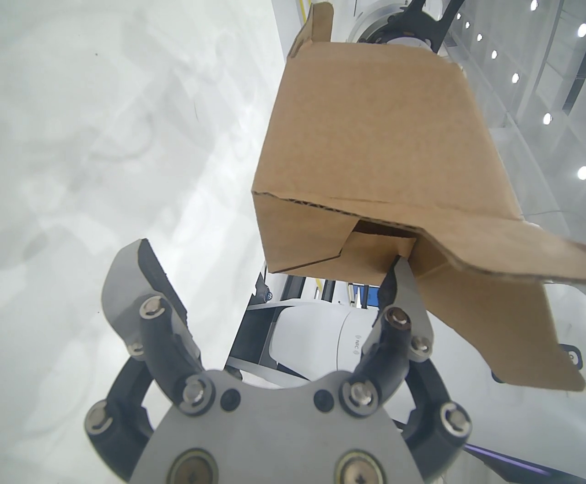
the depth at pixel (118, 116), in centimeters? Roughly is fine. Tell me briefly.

From where the picture was taken, pixel (118, 116) is about 18 centimeters away.

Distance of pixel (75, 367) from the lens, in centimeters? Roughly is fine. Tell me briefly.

The estimated depth of pixel (75, 367) from the camera is 16 centimeters.

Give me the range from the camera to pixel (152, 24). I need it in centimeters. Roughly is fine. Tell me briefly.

The range from the camera to pixel (152, 24) is 20 centimeters.

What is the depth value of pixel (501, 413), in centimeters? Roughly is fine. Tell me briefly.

From the viewpoint of this photo, pixel (501, 413) is 25 centimeters away.

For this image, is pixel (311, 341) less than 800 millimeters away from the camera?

Yes

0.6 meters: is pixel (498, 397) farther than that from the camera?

No

